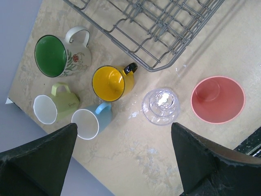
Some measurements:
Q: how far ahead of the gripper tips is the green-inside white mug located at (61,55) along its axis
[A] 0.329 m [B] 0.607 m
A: [A] 0.329 m
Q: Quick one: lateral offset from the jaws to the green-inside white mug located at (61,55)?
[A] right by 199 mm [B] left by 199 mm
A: [B] left by 199 mm
